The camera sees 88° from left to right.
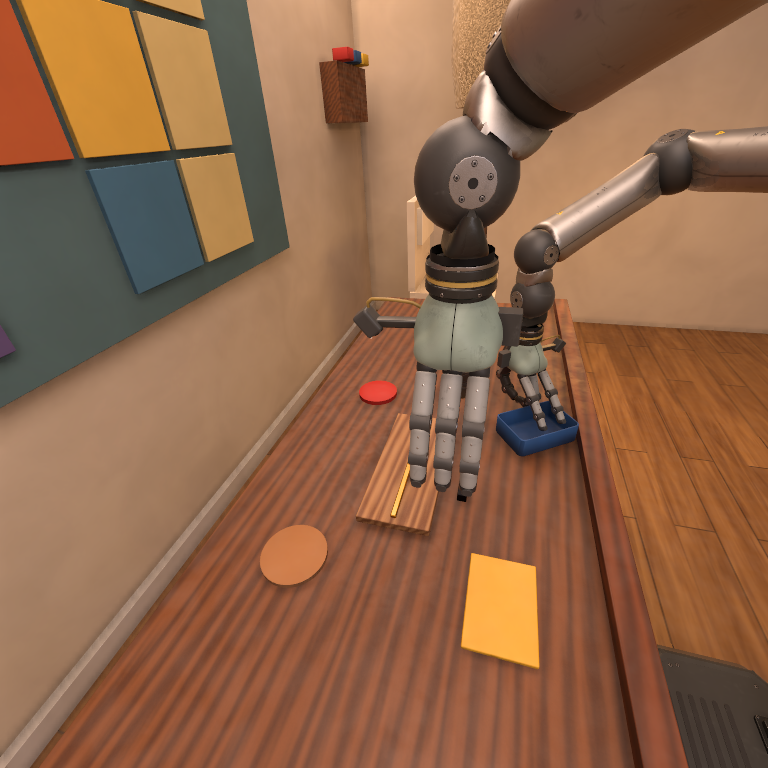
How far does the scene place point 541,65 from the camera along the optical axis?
21.7cm

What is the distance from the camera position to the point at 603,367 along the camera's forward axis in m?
2.46

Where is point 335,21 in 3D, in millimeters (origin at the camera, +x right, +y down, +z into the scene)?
(-270, -2018, 2212)

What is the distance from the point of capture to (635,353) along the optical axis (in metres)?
2.58

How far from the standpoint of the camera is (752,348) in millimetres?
2556

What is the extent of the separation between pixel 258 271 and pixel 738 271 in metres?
2.96

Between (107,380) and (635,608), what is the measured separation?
1.30 m

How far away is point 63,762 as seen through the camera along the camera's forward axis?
0.41 metres

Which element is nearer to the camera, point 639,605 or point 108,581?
point 639,605

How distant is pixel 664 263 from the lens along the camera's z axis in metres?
2.65

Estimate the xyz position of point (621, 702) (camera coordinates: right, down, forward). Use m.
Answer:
(0.257, 0.345, 0.430)

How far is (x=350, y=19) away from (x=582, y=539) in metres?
3.06

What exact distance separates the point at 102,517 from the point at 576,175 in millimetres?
2999

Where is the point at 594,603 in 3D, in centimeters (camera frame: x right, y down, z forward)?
(27.5, 28.6, 51.8)

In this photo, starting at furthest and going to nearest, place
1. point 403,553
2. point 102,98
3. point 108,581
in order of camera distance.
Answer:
point 108,581, point 102,98, point 403,553

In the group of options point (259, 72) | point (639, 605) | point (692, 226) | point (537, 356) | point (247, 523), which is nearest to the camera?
point (639, 605)

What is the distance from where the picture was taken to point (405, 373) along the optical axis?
1024mm

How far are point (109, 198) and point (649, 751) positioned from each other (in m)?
1.42

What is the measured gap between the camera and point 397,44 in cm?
242.2

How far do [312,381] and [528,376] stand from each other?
67.94 inches

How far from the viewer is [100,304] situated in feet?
3.43

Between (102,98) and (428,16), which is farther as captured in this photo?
(428,16)

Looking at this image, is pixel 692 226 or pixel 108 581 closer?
pixel 108 581
